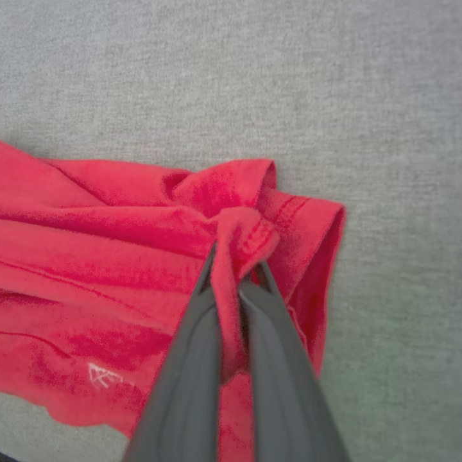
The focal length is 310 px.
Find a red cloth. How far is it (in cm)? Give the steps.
Pixel: (29, 255)
Edge pixels: (52, 417), (83, 160)
Size in the image = √((83 - 52)² + (417 - 160)²) = 259 px
Real size ≈ 12.5 cm
Distance = focal length · real size / size in the image = 310 · 12.5 / 259 = 15.0 cm
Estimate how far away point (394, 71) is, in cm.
12.5
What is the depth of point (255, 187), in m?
0.12
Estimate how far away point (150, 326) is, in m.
0.12
